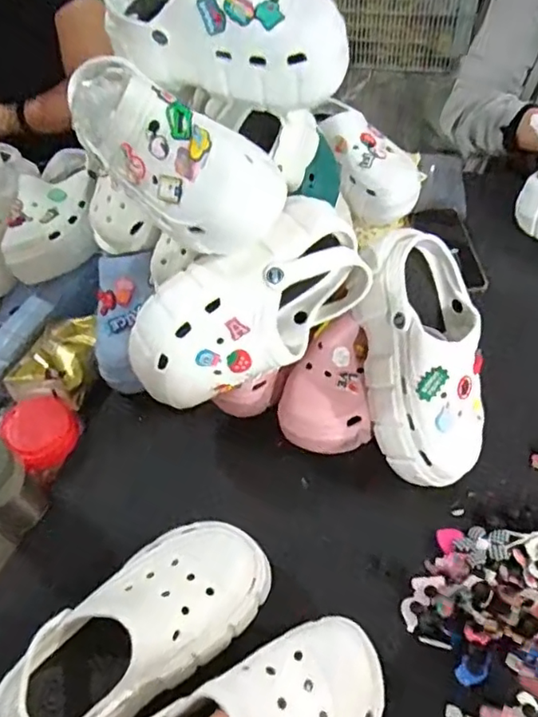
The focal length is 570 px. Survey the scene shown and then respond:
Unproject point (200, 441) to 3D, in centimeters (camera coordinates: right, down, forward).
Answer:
(-8.0, 9.7, 67.0)

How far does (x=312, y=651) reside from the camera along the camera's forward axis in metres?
0.460

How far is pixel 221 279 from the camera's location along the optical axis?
0.537 meters

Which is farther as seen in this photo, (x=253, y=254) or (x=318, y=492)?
(x=318, y=492)

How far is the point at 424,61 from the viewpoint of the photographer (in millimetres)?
2373

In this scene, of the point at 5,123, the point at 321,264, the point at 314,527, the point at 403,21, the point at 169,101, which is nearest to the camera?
the point at 169,101

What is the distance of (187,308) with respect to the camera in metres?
0.541

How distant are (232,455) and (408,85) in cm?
218.9

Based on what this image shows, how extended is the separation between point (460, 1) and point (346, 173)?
6.264 ft

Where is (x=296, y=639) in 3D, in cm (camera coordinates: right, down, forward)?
(2.2, 22.8, 46.6)

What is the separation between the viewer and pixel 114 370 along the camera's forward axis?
67.4 centimetres

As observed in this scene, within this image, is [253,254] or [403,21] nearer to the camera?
[253,254]

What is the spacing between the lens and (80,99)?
52.5cm

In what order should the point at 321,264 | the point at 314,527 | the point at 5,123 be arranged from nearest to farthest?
the point at 321,264 → the point at 314,527 → the point at 5,123

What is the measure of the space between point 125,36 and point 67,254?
0.299 metres

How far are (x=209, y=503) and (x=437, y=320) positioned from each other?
32.0 centimetres

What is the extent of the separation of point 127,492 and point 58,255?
13.20 inches

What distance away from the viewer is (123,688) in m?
0.445

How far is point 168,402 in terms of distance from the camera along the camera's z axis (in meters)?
0.581

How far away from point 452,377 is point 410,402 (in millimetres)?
46

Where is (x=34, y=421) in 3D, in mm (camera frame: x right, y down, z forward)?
(-276, 74, 675)

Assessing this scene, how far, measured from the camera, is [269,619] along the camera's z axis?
579mm

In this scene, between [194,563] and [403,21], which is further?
[403,21]
